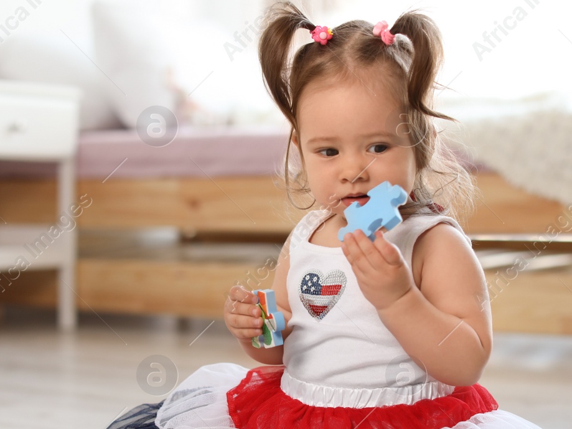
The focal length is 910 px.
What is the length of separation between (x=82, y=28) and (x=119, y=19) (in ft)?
1.75

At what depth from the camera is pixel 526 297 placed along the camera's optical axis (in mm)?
1918

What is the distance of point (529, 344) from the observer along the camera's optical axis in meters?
2.27

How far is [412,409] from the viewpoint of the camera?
85cm

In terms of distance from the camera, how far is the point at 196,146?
90.7 inches

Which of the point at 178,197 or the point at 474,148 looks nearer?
the point at 474,148

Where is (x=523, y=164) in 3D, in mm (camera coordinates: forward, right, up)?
(1920, 499, 104)

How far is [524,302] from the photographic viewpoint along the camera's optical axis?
1.92 meters

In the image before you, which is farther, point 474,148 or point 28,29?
point 28,29

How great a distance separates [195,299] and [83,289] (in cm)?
37

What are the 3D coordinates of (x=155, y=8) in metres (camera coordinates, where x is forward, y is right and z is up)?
(3.44, -0.49, 0.77)

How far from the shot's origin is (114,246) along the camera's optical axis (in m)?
2.91

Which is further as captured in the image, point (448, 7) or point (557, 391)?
point (448, 7)

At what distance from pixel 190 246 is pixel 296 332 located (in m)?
1.99

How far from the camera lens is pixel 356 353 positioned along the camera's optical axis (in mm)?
873

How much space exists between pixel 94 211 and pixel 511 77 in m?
1.44

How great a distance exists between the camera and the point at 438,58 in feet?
2.96

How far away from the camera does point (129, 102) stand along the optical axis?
2532 millimetres

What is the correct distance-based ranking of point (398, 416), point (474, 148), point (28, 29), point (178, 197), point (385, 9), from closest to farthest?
point (398, 416)
point (474, 148)
point (178, 197)
point (28, 29)
point (385, 9)

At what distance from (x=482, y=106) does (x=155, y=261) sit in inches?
36.8

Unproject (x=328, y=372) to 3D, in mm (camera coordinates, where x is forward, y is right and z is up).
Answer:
(879, 41, -153)

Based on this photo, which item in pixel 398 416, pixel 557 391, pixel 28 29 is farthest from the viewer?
pixel 28 29

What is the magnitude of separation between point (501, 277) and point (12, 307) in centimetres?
163
